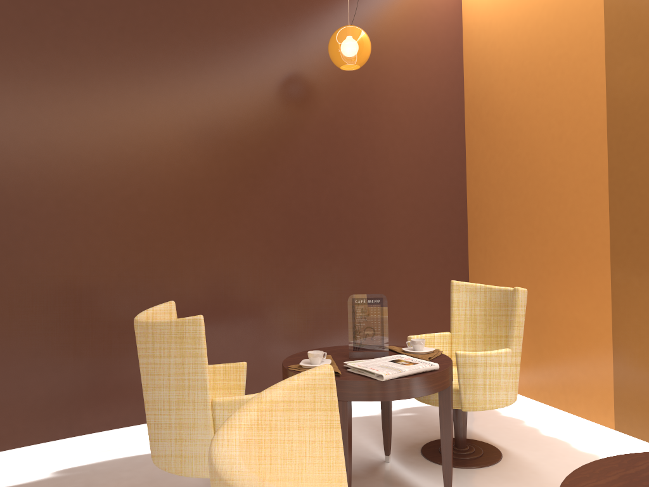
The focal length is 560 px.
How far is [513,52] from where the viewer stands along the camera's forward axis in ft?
13.9

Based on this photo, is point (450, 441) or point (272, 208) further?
point (272, 208)

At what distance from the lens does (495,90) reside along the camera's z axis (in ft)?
14.6

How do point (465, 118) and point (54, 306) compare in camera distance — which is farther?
point (465, 118)

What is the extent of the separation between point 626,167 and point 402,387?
198 cm

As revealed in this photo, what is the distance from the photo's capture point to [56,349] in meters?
3.52

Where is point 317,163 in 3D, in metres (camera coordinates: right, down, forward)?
(-0.06, -0.63, 4.39)

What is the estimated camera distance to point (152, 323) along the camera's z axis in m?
2.28

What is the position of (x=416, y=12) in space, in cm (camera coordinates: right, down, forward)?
(77, -194, 472)

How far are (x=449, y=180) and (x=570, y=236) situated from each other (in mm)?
1308

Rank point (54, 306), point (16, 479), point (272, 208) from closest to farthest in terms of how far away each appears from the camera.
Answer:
point (16, 479), point (54, 306), point (272, 208)

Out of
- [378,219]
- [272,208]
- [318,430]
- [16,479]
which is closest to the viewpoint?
[318,430]

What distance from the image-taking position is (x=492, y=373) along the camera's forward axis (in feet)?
10.1

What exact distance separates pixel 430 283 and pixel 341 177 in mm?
1176

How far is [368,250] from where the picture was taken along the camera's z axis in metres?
4.54

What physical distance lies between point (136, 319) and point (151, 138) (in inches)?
70.6

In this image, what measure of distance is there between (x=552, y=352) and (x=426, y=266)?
123 centimetres

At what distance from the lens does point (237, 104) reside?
413 cm

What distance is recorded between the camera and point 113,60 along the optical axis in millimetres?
3725

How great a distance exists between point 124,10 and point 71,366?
236 cm

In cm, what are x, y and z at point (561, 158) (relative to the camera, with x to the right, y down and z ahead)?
(160, -57, 380)

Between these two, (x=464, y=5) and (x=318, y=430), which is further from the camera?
(x=464, y=5)

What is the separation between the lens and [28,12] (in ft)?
11.3
